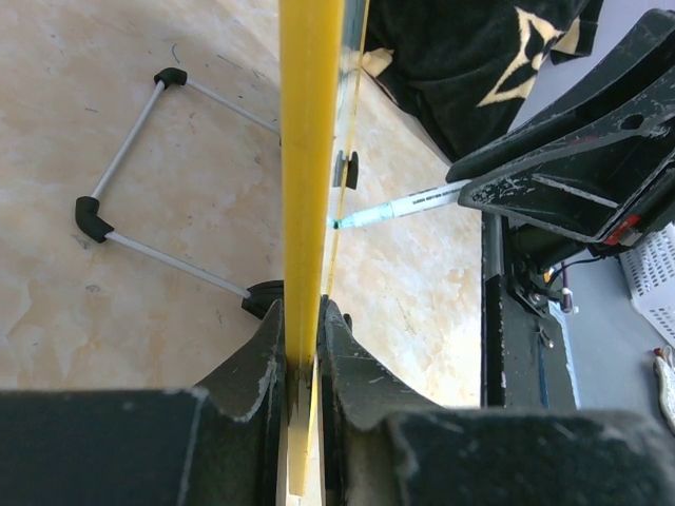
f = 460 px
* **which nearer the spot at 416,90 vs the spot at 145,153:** spot at 145,153
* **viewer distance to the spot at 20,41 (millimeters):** 248
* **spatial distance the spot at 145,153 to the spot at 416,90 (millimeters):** 404
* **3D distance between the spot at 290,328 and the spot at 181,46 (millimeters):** 325
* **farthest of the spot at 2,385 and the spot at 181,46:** spot at 181,46
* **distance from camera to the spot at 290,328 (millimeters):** 97
